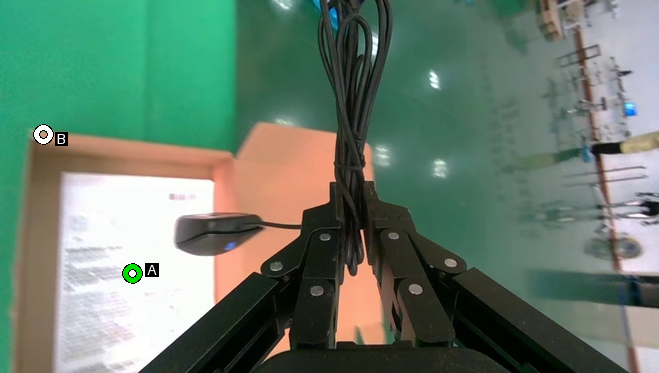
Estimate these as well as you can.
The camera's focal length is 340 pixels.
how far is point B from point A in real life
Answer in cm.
15.1
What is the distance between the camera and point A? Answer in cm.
34.5
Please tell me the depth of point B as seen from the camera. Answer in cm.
28.0
